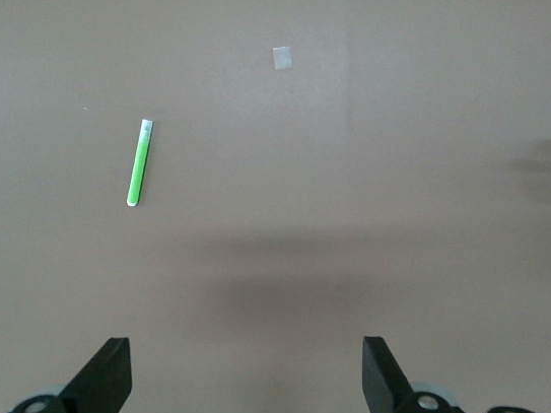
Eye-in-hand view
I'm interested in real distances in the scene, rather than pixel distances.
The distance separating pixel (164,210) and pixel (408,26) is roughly 43.0 centimeters.
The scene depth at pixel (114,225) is 59.9 centimeters.
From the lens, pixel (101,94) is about 56.7 centimeters away.
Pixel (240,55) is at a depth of 54.5 centimeters.
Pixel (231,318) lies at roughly 60.7 centimeters from the camera.
